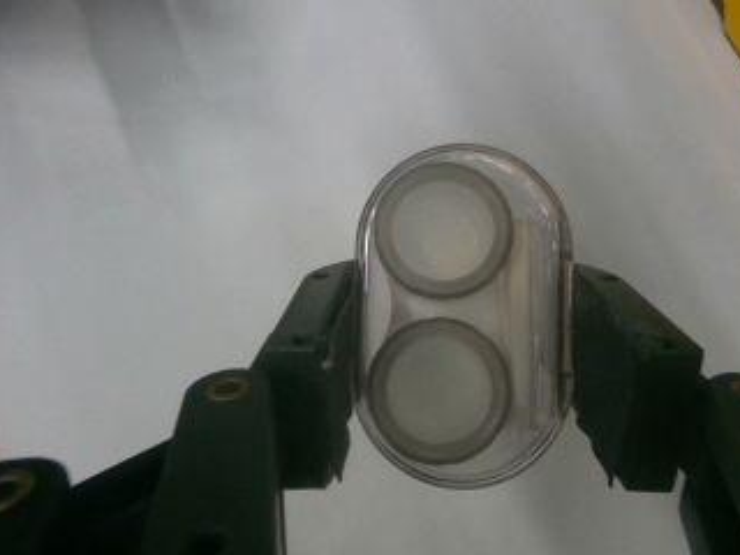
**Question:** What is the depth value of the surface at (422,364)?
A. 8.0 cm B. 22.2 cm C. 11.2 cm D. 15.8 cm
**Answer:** A

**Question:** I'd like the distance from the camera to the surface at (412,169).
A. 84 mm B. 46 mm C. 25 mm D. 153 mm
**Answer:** A

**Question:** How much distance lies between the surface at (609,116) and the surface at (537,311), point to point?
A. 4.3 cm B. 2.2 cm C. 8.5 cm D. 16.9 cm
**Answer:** D

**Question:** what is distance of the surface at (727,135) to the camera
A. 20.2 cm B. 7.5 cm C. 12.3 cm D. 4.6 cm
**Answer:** A

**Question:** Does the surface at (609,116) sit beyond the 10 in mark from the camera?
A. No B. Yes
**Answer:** A

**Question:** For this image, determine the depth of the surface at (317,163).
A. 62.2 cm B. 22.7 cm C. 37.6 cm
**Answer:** B

